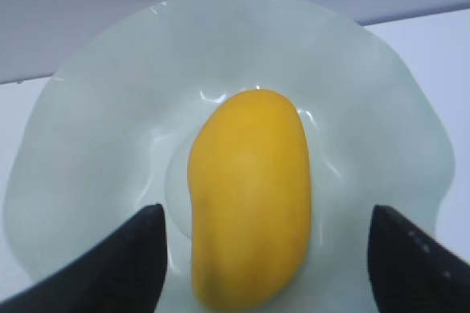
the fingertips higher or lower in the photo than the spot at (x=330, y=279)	Higher.
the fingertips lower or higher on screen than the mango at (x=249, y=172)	Lower.
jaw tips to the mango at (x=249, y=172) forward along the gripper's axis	7.1 cm.
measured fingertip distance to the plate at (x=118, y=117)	14.6 cm.
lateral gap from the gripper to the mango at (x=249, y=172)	Left 0.7 cm.
